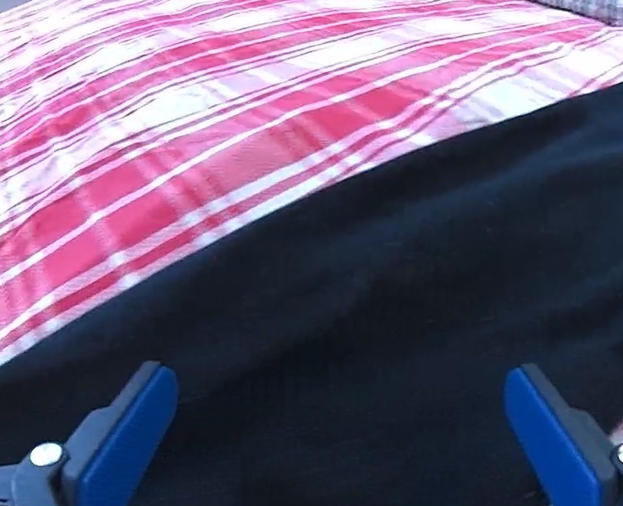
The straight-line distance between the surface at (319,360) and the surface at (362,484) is 0.042m.
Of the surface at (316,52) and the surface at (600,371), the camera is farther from the surface at (316,52).
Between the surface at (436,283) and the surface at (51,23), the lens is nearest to the surface at (436,283).
